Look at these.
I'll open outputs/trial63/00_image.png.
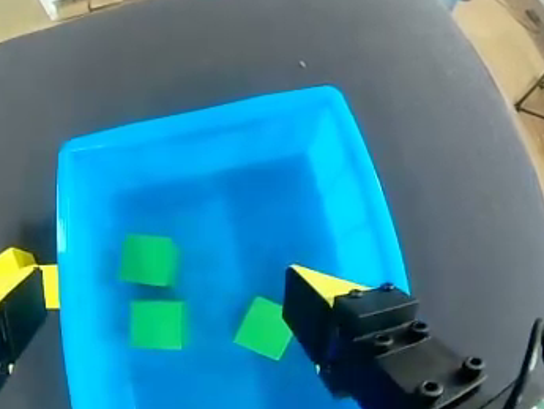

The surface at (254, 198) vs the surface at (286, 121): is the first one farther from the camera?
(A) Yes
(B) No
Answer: (A)
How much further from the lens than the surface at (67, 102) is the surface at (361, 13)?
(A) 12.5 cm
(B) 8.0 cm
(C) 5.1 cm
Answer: (C)
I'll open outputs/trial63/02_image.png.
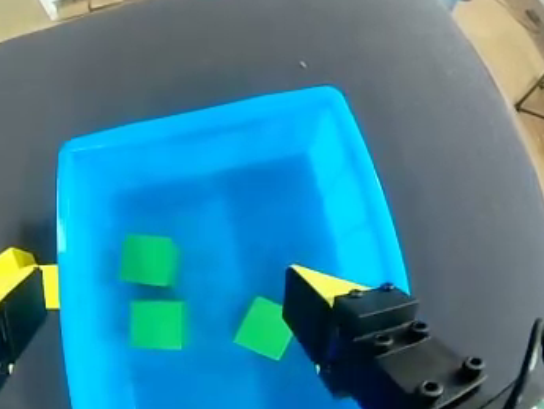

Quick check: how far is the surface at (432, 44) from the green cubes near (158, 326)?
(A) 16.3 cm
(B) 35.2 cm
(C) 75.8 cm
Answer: (B)
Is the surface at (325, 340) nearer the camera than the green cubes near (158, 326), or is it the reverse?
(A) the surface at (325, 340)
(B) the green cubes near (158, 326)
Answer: (A)
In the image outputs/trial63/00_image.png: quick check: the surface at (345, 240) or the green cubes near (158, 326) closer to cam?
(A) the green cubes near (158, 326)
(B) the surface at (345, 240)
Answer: (A)
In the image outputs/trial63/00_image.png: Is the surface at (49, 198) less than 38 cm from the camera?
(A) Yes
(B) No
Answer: (A)
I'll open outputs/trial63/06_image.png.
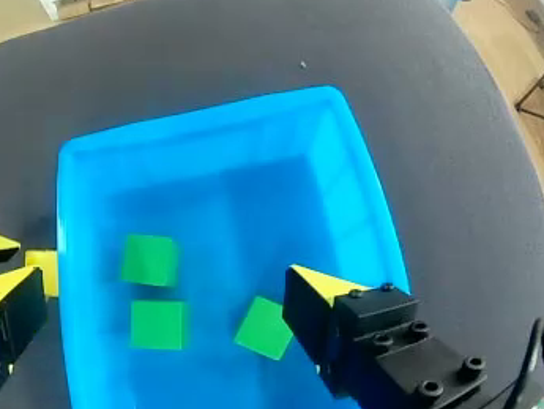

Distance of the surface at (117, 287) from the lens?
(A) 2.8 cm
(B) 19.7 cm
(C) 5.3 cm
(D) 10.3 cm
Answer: (B)
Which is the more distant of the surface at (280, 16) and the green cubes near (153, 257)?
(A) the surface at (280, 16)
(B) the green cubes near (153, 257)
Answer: (A)
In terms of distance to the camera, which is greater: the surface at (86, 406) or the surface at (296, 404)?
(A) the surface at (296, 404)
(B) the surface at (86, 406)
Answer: (A)
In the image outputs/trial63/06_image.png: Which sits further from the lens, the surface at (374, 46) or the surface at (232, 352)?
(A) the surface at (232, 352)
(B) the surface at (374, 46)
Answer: (B)
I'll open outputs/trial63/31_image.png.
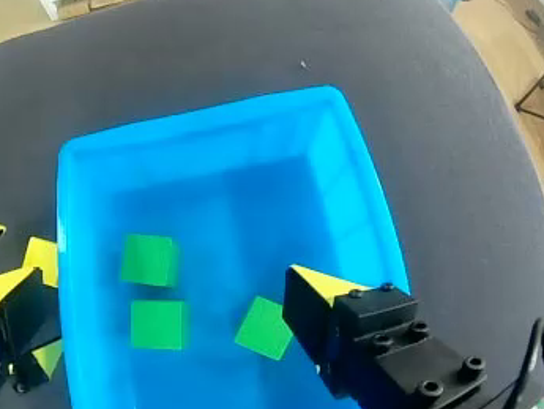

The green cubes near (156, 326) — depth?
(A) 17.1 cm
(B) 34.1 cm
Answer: (A)
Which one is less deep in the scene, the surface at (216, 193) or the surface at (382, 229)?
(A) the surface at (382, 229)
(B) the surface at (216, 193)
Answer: (A)
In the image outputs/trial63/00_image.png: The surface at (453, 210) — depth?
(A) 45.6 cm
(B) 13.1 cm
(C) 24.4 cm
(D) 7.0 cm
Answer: (C)
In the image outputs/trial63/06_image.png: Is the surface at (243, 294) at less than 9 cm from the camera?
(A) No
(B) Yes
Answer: (A)
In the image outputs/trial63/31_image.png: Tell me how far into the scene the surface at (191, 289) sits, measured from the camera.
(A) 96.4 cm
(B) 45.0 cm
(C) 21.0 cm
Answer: (C)
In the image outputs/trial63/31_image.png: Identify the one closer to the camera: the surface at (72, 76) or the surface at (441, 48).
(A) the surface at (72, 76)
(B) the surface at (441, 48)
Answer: (A)
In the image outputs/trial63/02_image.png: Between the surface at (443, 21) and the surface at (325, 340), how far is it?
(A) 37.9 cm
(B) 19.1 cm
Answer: (A)
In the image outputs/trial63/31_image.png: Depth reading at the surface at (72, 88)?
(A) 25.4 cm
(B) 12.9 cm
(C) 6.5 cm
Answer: (A)
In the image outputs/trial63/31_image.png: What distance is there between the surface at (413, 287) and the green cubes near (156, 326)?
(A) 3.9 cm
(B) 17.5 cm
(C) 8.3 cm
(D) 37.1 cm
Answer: (B)
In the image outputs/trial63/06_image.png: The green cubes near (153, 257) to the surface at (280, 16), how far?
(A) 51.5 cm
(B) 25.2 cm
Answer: (B)
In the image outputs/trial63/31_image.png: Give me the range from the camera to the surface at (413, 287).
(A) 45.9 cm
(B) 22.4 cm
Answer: (B)
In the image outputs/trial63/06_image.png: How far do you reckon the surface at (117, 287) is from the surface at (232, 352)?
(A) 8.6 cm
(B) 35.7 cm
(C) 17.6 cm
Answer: (A)
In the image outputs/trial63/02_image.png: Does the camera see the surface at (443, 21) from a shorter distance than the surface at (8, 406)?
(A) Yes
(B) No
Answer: (B)
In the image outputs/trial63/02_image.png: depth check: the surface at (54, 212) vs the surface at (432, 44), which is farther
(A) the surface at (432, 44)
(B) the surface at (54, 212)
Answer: (A)
